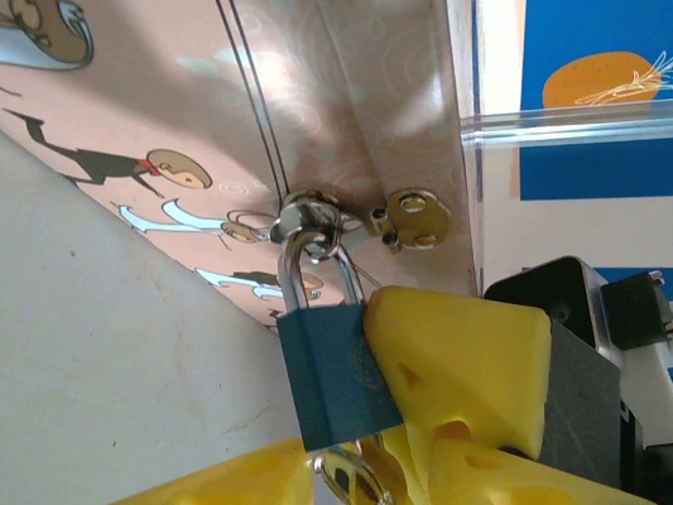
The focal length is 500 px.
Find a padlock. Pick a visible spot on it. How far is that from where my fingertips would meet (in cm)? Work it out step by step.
Where the fingertips would meet: pixel (371, 460), depth ≈ 9.4 cm
Padlock: pixel (337, 380), depth ≈ 8.6 cm
Ahead = object depth - fingertip depth = 8.6 - 9.4 = -0.8 cm
Right of the fingertips ≈ -0.6 cm
Down from the fingertips ≈ -1.7 cm
Distance = √(ahead² + right² + down²) = √((-0.8)² + (-0.6)² + (-1.7)²) = 2.0 cm
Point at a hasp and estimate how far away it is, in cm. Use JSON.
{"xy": [313, 217], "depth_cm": 9.9}
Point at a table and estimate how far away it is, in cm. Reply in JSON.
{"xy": [72, 390], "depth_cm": 11.0}
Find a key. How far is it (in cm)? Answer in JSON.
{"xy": [354, 486], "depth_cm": 9.9}
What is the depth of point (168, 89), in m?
0.08
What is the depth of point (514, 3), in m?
0.60
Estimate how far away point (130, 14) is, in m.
0.07
